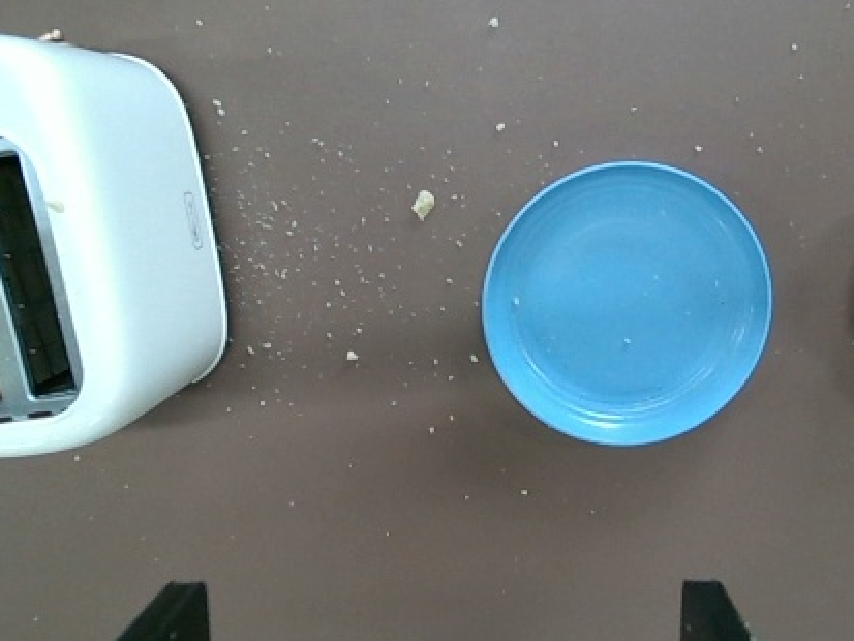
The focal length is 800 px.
Quick one: is the toaster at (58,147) leftward of the tool tip?
=> Yep.
In the eye-in-hand camera, how far vertically is the toaster from the gripper's approach line? A rough figure will do. Write numbers in words.
=> Up twelve centimetres.
